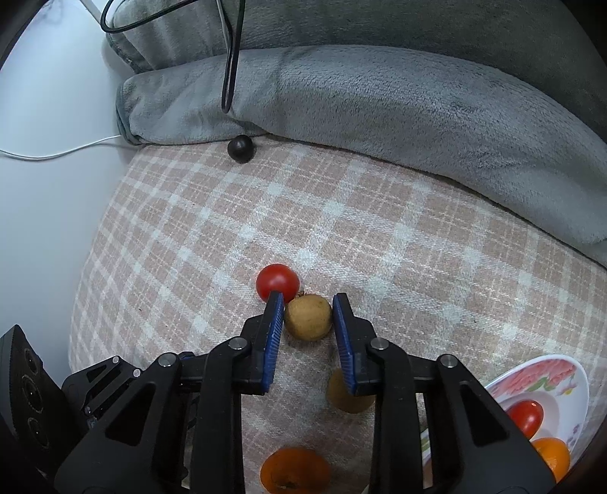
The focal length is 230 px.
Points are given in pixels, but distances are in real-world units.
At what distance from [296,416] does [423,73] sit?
21.9 cm

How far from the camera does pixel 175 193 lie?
20.2 cm

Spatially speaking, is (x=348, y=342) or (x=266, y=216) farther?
(x=266, y=216)

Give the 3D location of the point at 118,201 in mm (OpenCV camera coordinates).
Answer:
(-254, -52, 239)

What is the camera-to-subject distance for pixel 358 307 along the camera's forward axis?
13.1cm

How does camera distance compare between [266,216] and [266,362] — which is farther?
[266,216]

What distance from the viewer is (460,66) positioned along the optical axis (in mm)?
86

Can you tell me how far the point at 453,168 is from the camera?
0.122 m

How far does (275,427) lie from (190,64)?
1.104 ft

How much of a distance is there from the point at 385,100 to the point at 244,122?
0.407 feet

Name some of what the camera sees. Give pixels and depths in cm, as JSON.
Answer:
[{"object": "brown longan", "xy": [308, 317], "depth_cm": 11.3}, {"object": "red cherry tomato", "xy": [278, 282], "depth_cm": 12.8}]

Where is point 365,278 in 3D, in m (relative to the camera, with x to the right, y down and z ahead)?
(0.036, 0.023, 0.135)

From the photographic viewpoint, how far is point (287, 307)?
0.400 feet

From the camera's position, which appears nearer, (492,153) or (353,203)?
(492,153)

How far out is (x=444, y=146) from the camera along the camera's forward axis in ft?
0.378

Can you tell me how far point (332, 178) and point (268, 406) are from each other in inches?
6.38

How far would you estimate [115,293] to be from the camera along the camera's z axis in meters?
0.185

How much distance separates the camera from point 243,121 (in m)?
0.182
